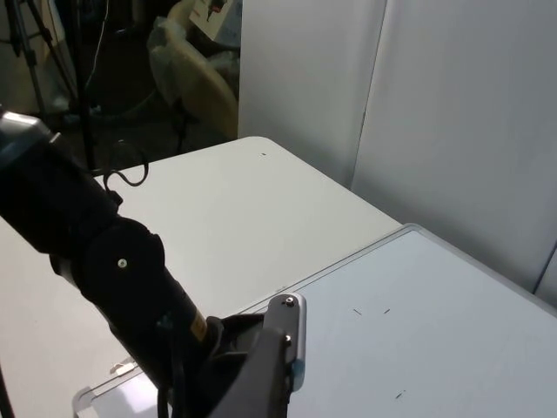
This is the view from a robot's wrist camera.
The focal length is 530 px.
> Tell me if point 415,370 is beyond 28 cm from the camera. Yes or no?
yes
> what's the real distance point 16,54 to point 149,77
Straight line: 85.5 cm.
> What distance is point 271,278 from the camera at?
Point 271,278 sits about 76.0 cm away.
